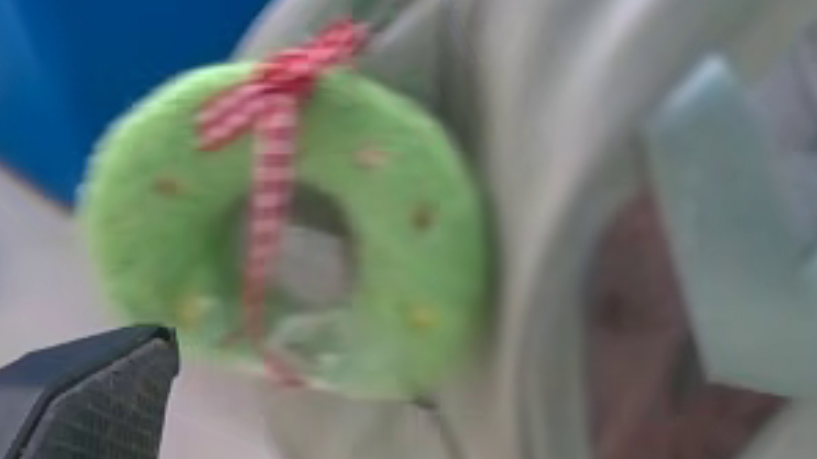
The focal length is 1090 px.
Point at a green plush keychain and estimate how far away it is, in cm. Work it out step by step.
Position in the image: (215, 152)
Endpoints: (232, 64), (343, 392)
Size in the image = √((343 − 232)² + (392 − 64)²) = 346 px
Physical size ≈ 5.8 cm
Distance = focal length × physical size ÷ size in the image = 1090 × 5.8 ÷ 346 = 18.3 cm
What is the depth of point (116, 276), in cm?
19.3
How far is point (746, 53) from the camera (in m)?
0.20
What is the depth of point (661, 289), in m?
0.21
